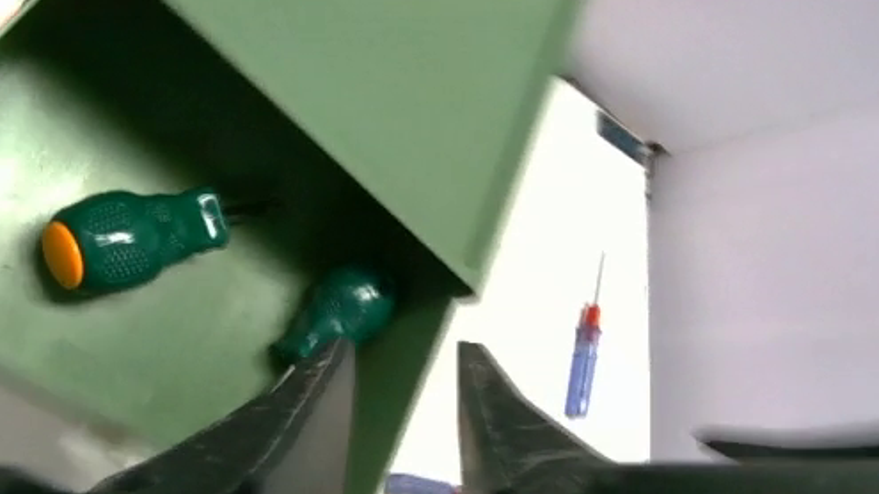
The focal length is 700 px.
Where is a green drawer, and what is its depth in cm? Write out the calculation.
Location: (324, 27)
Endpoints: (23, 10), (493, 238)
Span in pixels = √((493 − 23)² + (238 − 10)²) = 522 px
Real span ≈ 18.6 cm
Depth = focal length × real span / span in pixels = 700 × 18.6 / 522 = 24.9 cm
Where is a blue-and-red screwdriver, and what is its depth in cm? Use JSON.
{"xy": [585, 359], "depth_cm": 71.4}
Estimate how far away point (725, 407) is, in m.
0.821
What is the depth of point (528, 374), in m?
0.663
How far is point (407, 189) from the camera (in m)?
0.265
